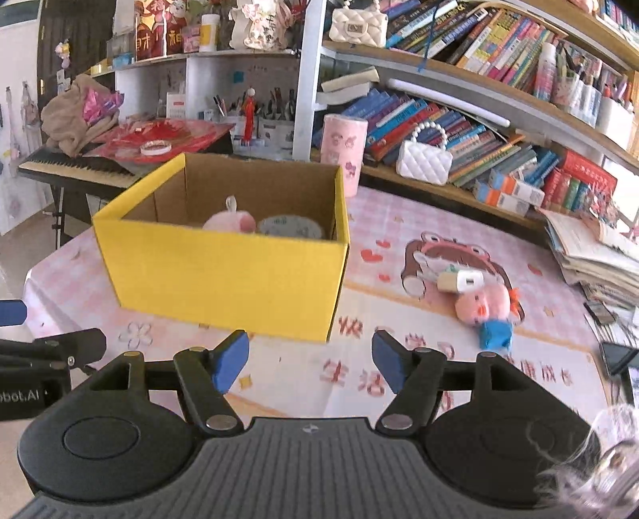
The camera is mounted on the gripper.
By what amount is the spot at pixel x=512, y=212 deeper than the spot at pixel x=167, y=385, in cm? 51.7 cm
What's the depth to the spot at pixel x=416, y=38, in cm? 50.3 cm
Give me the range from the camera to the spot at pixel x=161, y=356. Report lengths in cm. 25.6 cm
